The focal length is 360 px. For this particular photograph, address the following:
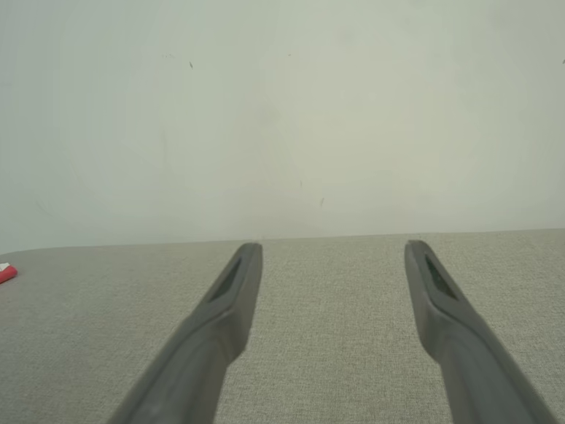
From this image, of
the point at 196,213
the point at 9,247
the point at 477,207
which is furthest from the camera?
the point at 9,247

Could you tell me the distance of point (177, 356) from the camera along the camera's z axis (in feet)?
0.246

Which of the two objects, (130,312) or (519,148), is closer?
(130,312)

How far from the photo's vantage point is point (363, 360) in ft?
0.820

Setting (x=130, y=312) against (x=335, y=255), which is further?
(x=335, y=255)

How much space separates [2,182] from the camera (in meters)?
0.809

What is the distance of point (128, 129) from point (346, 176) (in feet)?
1.294

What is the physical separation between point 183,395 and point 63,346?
335 mm

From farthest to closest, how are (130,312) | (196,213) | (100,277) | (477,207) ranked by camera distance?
(196,213), (477,207), (100,277), (130,312)

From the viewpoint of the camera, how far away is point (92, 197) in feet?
2.492

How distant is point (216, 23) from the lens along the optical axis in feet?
1.936

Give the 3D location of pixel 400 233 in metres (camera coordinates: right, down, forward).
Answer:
(0.211, 0.036, 0.604)

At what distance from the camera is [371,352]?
0.256 meters

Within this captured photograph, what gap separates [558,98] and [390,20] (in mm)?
274

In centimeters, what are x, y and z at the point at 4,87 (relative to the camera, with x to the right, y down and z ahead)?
(-49.7, -22.2, 73.7)

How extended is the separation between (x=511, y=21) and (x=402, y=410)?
53.0 cm

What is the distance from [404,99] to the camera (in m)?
0.537

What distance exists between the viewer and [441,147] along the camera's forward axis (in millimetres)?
542

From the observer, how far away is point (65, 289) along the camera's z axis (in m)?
0.448

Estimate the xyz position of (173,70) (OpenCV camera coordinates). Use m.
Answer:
(-0.172, -0.229, 0.633)

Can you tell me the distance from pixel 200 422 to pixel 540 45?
2.005 feet

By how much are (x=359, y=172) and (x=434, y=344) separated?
1.755ft

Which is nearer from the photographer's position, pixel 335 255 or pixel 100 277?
pixel 335 255
